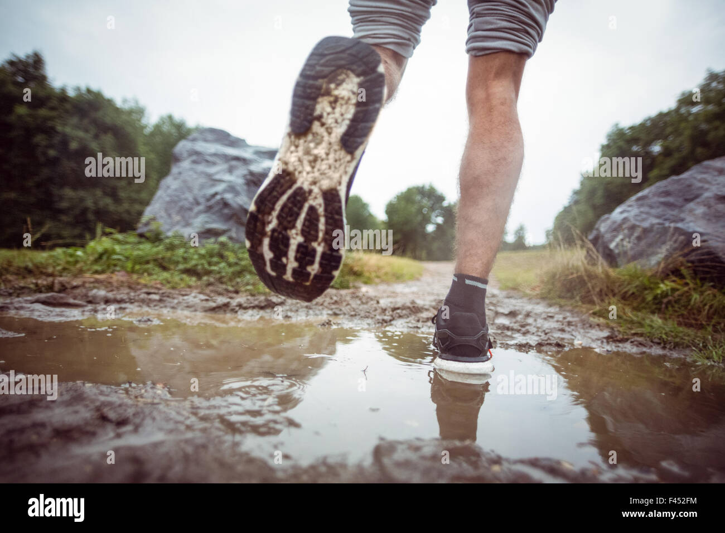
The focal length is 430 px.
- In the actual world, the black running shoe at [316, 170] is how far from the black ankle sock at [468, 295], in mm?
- roughly 272 mm
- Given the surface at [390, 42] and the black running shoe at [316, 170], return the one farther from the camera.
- the surface at [390, 42]
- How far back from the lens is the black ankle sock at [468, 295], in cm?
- roughly 60.6 cm
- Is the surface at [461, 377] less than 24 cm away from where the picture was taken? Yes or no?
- no
